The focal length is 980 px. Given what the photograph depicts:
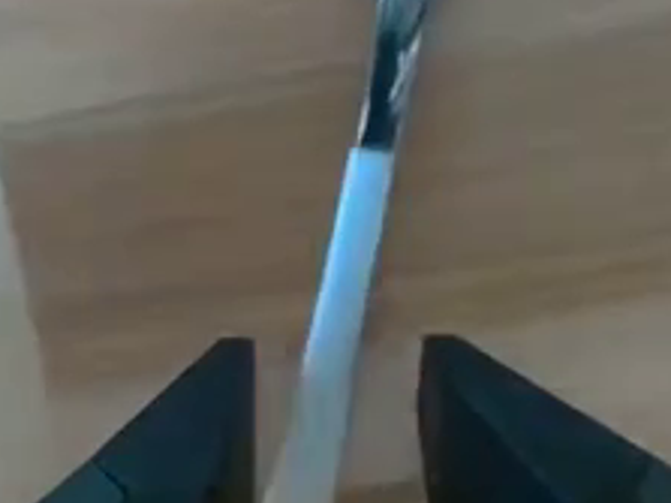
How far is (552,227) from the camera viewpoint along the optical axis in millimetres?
119

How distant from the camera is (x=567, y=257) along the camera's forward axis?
120 mm

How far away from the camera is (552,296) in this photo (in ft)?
0.398

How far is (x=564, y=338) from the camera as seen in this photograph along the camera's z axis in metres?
0.123

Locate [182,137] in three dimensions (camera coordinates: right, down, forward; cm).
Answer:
(-1.8, -1.3, 11.2)

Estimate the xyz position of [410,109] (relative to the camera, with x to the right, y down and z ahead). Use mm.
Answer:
(9, -17, 115)

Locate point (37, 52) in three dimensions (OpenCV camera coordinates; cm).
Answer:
(-3.4, -2.3, 10.9)

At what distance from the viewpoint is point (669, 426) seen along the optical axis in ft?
0.415

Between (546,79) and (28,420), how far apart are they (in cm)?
7.4

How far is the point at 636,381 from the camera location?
0.125 m

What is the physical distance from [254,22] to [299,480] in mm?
55

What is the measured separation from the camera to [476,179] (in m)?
0.117

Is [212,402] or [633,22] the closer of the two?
[212,402]

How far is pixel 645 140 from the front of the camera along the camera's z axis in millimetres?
118

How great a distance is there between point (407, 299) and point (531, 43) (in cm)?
3.3

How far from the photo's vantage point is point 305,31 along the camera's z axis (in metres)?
0.111

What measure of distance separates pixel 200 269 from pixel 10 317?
2.4cm

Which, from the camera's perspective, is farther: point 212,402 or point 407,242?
point 407,242

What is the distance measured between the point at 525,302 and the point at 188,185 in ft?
0.142

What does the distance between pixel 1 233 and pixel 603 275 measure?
0.072 metres

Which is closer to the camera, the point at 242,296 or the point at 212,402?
the point at 212,402
